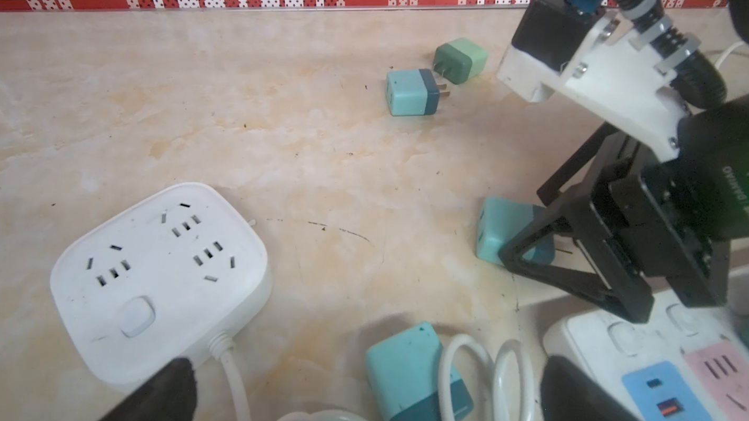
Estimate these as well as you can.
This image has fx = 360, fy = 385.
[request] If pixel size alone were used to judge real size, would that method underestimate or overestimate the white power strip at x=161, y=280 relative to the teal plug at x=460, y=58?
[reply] overestimate
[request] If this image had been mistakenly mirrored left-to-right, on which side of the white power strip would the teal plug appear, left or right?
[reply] left
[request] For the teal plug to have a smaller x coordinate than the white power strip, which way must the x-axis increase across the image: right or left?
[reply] left
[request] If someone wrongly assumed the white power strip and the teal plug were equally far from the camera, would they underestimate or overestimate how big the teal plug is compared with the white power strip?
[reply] underestimate
